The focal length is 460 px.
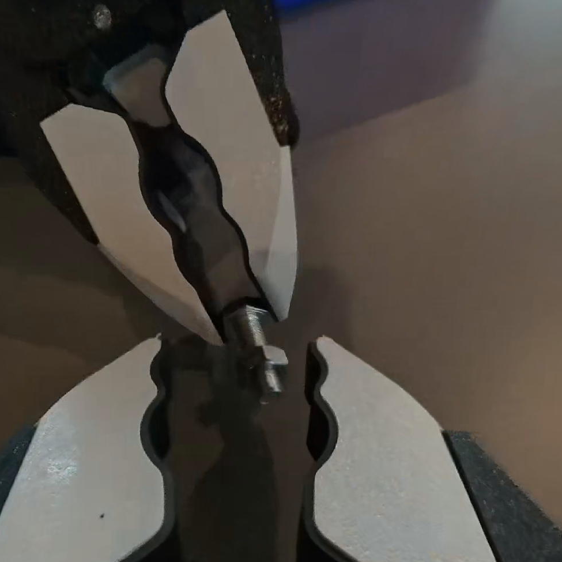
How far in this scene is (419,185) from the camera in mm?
236

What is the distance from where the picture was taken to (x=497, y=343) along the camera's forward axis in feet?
0.592

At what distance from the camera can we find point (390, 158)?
0.249 metres

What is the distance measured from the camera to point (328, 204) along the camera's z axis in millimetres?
230

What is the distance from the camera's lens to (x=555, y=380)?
6.71 inches

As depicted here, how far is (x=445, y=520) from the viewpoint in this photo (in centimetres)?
6.9

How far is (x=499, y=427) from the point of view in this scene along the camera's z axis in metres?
0.159

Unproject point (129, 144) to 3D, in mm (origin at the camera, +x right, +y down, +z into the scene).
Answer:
(-49, -40, 155)

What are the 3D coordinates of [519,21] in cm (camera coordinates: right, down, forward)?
(13.4, -14.0, 32.2)

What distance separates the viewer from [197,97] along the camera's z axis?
15.4 cm

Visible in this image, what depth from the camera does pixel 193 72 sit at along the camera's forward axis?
15.4 cm
